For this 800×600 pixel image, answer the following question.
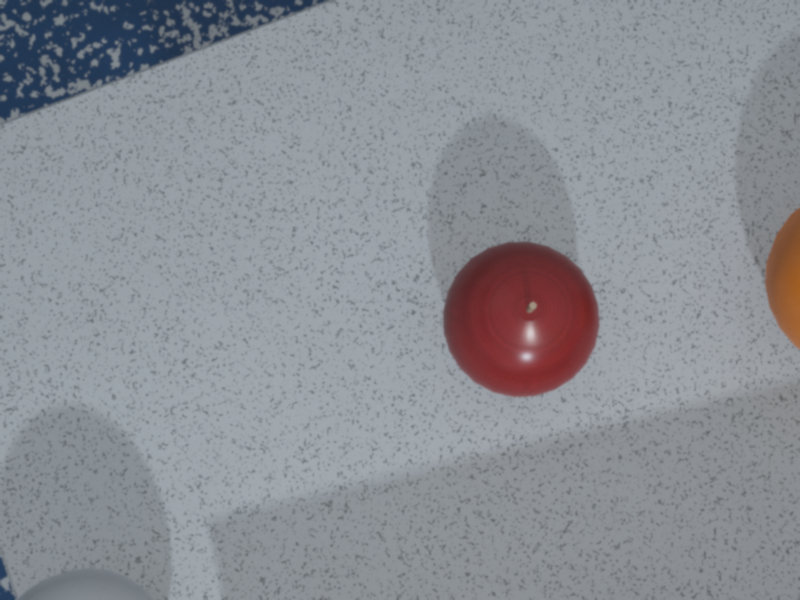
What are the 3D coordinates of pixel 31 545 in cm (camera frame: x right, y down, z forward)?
(-15.2, 10.1, 40.8)

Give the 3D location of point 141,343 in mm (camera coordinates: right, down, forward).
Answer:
(-109, 18, 420)

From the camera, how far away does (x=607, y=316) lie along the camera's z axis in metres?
0.421

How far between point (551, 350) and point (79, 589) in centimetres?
19.1

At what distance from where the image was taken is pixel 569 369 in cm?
37.5

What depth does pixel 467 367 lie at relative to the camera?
382 millimetres

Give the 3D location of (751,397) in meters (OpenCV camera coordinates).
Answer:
(0.147, 0.041, 0.416)

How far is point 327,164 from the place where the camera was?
1.416 ft

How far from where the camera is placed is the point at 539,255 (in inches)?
14.80

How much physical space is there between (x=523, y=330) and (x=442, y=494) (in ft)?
0.288

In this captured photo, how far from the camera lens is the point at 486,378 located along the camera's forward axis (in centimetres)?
37.8

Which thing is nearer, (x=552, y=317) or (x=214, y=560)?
(x=552, y=317)

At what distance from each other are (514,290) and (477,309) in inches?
0.61

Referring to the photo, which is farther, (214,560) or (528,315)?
(214,560)

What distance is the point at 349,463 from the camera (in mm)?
413

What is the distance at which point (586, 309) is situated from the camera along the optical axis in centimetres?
37.3

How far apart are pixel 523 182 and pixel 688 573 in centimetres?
17.7

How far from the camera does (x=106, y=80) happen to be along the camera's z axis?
1.249 m

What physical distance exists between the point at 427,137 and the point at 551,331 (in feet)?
0.379

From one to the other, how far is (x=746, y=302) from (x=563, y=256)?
95 mm
